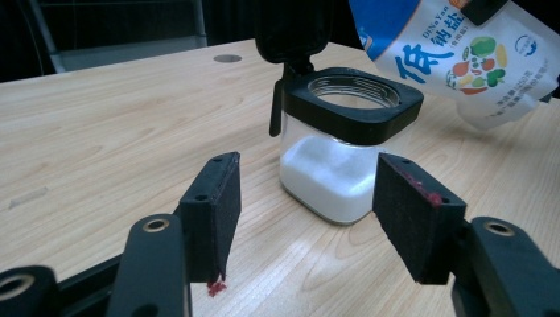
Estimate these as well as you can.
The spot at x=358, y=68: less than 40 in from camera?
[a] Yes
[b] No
a
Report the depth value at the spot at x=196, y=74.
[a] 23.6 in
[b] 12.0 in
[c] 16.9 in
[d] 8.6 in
c
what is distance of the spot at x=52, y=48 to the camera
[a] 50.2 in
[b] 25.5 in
a
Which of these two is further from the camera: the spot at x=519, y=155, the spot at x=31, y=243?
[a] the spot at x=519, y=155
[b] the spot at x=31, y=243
a
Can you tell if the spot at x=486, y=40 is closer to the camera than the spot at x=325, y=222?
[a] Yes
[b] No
b
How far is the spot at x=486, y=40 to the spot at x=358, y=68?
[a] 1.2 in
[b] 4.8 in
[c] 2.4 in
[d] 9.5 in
d
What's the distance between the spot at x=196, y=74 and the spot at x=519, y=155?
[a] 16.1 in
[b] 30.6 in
a
